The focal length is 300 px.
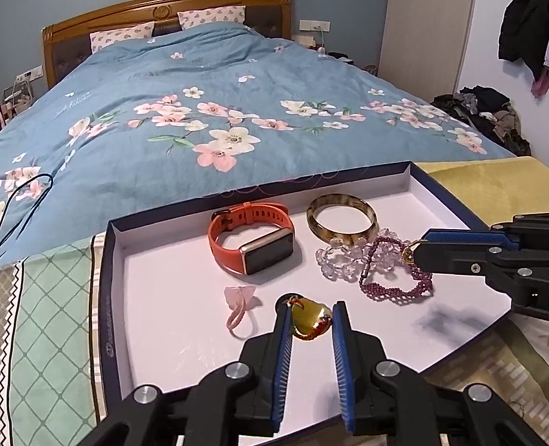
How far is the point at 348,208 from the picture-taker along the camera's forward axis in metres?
0.277

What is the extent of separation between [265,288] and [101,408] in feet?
0.461

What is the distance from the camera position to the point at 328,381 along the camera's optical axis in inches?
6.13

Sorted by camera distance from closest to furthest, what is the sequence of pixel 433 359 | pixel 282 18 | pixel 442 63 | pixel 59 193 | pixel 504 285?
1. pixel 504 285
2. pixel 433 359
3. pixel 59 193
4. pixel 442 63
5. pixel 282 18

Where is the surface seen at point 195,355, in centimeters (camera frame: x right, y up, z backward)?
(-5.0, -8.0, -16.8)

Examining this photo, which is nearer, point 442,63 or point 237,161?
point 237,161

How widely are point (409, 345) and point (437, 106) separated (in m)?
1.775

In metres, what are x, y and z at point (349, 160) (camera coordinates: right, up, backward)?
(0.124, 0.106, -0.492)

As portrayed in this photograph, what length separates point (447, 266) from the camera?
0.143 m

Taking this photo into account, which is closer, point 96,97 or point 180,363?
point 180,363

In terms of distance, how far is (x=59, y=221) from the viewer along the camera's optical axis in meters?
0.355

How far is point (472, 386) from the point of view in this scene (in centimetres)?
6.0

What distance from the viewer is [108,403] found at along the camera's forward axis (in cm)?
11.3

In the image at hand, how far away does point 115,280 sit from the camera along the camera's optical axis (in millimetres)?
201

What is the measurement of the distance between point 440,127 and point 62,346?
2.898 ft

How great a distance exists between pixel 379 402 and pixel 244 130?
0.551m

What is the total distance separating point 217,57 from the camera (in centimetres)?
133.9

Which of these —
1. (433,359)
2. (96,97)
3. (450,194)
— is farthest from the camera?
(96,97)

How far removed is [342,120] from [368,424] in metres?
0.714

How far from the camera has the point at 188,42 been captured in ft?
4.800

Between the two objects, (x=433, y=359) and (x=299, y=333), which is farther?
(x=433, y=359)

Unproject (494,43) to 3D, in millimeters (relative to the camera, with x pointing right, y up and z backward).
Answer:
(1248, 1096, -1195)

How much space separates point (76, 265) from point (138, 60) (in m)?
1.515
